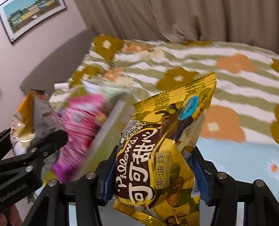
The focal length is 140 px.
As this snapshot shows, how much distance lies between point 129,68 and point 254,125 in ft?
3.06

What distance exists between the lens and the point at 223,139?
1.460 ft

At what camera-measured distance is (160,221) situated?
71 mm

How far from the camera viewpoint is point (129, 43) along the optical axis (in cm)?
114.6

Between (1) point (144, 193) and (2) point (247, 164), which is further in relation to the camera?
(2) point (247, 164)

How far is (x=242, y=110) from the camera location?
49.1 centimetres

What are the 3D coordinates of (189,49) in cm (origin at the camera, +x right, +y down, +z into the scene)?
(36.3, -48.0, 90.4)

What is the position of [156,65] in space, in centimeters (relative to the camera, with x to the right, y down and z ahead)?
(11.7, -34.0, 93.2)

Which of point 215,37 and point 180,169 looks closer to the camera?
point 180,169

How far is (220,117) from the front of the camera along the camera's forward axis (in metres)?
0.51

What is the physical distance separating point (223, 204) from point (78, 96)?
49.8 cm

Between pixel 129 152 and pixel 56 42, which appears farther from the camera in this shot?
pixel 56 42

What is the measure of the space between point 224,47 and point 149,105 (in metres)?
1.00

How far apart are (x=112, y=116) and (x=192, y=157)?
0.679 feet

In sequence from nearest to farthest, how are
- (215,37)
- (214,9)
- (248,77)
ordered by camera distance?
(248,77) < (214,9) < (215,37)

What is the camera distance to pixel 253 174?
19.9 centimetres

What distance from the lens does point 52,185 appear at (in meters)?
0.07

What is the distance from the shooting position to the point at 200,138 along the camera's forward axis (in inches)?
12.19

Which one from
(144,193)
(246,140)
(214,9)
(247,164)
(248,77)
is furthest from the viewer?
(214,9)

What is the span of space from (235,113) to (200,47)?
1.991 feet

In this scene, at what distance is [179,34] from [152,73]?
1.748 ft

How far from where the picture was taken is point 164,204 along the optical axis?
0.07 m

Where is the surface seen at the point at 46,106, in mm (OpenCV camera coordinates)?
(-108, -8, 131)
